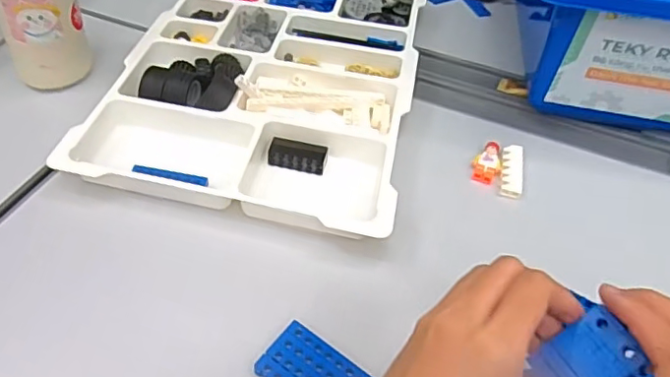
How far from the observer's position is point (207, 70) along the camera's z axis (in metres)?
0.529

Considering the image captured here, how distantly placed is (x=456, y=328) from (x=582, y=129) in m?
0.350

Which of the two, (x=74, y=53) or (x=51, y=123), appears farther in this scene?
(x=51, y=123)

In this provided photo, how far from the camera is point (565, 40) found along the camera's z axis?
0.487 meters

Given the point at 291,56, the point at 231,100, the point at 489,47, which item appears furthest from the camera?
the point at 489,47

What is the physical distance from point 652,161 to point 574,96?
92 millimetres

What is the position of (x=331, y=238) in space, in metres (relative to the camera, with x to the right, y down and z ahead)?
(-0.004, 0.038, 0.440)

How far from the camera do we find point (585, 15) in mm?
466

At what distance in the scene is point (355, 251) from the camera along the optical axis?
1.418 feet

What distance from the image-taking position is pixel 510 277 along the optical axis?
0.295 m

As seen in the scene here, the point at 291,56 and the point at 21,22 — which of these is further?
the point at 291,56

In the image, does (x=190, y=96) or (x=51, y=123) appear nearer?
(x=190, y=96)

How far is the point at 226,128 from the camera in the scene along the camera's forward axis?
1.537ft

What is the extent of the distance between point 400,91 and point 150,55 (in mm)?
241

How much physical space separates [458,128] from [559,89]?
8.9 centimetres

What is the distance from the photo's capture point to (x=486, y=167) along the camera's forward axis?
0.496 metres

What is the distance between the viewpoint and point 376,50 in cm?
56.7

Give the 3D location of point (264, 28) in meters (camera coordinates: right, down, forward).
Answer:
(-0.075, -0.170, 0.589)

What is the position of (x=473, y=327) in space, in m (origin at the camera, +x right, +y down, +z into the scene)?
(0.063, 0.063, 0.277)

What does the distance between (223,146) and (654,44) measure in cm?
35.2

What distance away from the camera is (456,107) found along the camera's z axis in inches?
21.99

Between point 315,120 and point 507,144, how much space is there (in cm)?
17.1

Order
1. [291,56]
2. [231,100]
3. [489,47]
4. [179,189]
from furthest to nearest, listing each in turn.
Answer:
[489,47] → [291,56] → [231,100] → [179,189]
